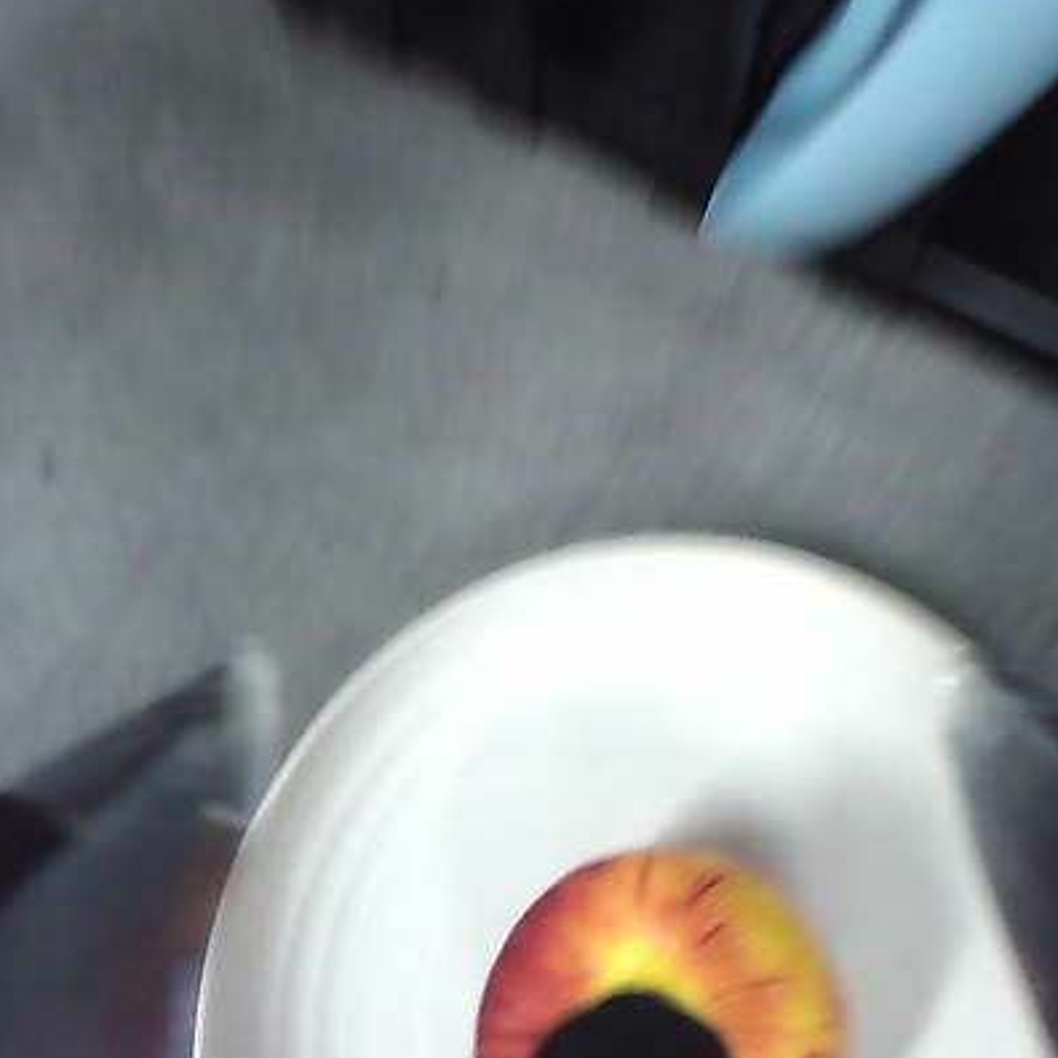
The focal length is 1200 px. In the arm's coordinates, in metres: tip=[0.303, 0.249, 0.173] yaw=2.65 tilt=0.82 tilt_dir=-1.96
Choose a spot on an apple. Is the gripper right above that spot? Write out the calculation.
Apple: at (658, 979)
Where the gripper would land: (682, 861)
Gap right in the image ~ -0.001 m
Gap up in the image ~ -0.027 m
Image right, in the arm's axes = (cos(yaw), sin(yaw)) = (cos(2.65), sin(2.65)) = (-0.882, 0.472)
Image up, in the arm's axes = (-sin(yaw), cos(yaw)) = (-0.472, -0.882)
Move = gap right * image right + gap up * image up = -0.001 * (-0.882, 0.472) + (-0.027) * (-0.472, -0.882) = (0.014, 0.023) m
Goal = tip + move = (0.303, 0.249) + (0.014, 0.023) = (0.317, 0.272) m
Distance to move = sqrt(0.014**2 + 0.023**2) = 0.027 m
Lined up (within 0.02 m)? 0.027 >= 0.02, so no
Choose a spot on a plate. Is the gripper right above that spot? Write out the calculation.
Plate: at (434, 832)
Where the gripper would land: (682, 861)
Gap right in the image ~ -0.059 m
Gap up in the image ~ 0.006 m
Image right, in the arm's axes = (cos(yaw), sin(yaw)) = (cos(2.65), sin(2.65)) = (-0.882, 0.472)
Image up, in the arm's axes = (-sin(yaw), cos(yaw)) = (-0.472, -0.882)
Move = gap right * image right + gap up * image up = -0.059 * (-0.882, 0.472) + 0.006 * (-0.472, -0.882) = (0.049, -0.033) m
Goal = tip + move = (0.303, 0.249) + (0.049, -0.033) = (0.352, 0.216) m
Distance to move = sqrt(0.049**2 + (-0.033)**2) = 0.059 m
Lined up (within 0.02 m)? 0.059 >= 0.02, so no
